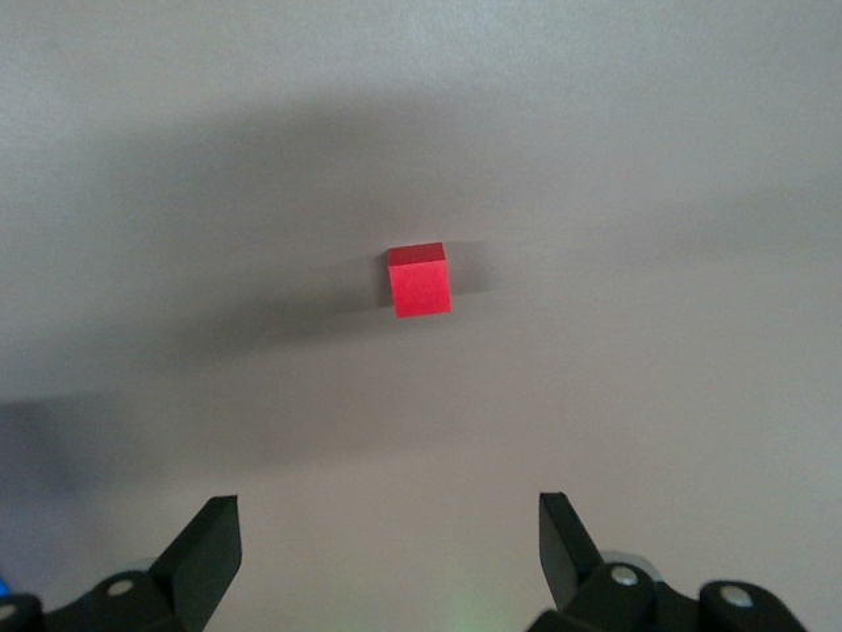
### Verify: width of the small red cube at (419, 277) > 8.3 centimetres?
no

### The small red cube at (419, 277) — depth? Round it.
31 centimetres

